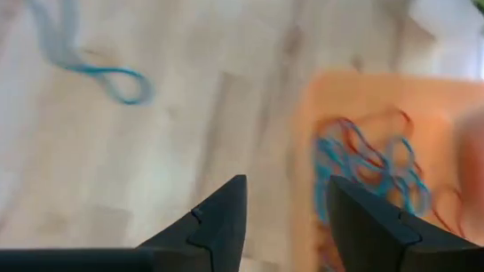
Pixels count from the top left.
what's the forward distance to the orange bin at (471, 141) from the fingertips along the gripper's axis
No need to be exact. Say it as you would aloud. Seventeen centimetres
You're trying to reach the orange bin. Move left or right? Right
